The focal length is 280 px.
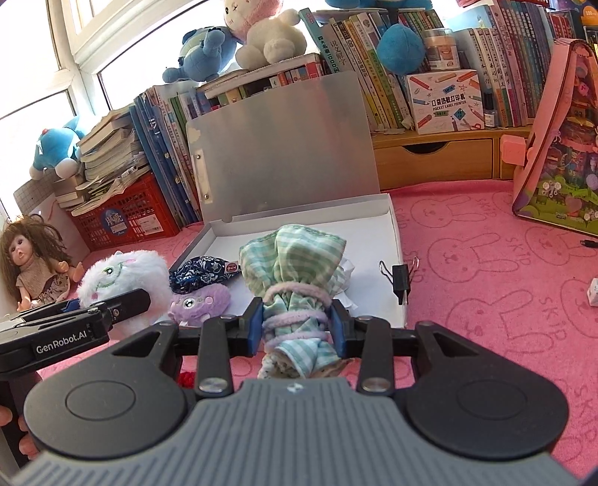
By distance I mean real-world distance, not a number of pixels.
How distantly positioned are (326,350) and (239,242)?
13.50 inches

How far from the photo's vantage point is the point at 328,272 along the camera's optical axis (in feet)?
0.449

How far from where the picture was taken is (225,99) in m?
0.440

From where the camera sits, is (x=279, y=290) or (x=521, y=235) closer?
(x=279, y=290)

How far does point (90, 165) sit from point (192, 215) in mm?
301

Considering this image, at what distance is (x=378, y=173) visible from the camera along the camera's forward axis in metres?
0.425

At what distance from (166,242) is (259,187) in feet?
0.779

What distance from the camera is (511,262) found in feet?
0.792

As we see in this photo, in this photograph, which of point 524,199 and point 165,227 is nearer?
point 524,199

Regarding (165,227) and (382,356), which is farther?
(165,227)

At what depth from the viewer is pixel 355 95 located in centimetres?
36.1

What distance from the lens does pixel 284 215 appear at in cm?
42.4

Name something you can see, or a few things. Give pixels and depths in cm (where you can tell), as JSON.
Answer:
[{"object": "black binder clip", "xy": [402, 277], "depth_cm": 23.4}, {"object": "purple plush", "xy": [200, 305], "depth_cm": 28.1}, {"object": "doll", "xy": [30, 262]}, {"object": "pink toy house", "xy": [561, 150]}, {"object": "dark blue patterned pouch", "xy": [202, 271], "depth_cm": 32.4}]

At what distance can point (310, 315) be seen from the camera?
0.124 m

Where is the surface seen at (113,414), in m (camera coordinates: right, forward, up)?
(-0.038, 0.039, -0.036)

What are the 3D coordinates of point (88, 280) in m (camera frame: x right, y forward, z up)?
(-0.177, 0.186, -0.036)

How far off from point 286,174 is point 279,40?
0.232m

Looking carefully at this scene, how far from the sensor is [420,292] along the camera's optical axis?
0.258 meters
